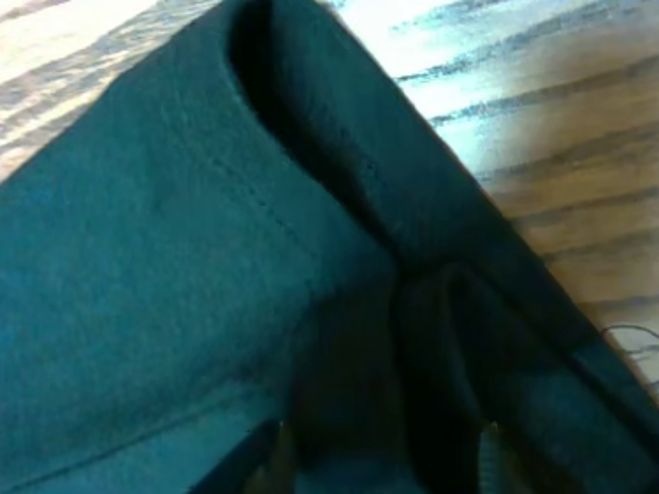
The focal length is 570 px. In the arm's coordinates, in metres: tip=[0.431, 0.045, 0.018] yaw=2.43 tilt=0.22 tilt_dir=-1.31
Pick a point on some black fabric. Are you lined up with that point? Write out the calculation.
Black fabric: at (243, 262)
Where the gripper would land: (399, 395)
Gap right in the image ≈ -0.032 m
Gap up in the image ≈ 0.024 m
Image right, in the arm's axes = (cos(yaw), sin(yaw)) = (cos(2.43), sin(2.43)) = (-0.757, 0.653)
Image up, in the arm's axes = (-sin(yaw), cos(yaw)) = (-0.653, -0.757)
Move = gap right × image right + gap up × image up = -0.032 × (-0.757, 0.653) + 0.024 × (-0.653, -0.757) = (0.009, -0.039) m
Goal = tip + move = (0.431, 0.045) + (0.009, -0.039) = (0.440, 0.006) m
Distance to move = √(0.009² + (-0.039)²) = 0.040 m
Lined up (within 0.02 m)? 0.040 ≥ 0.02, so no
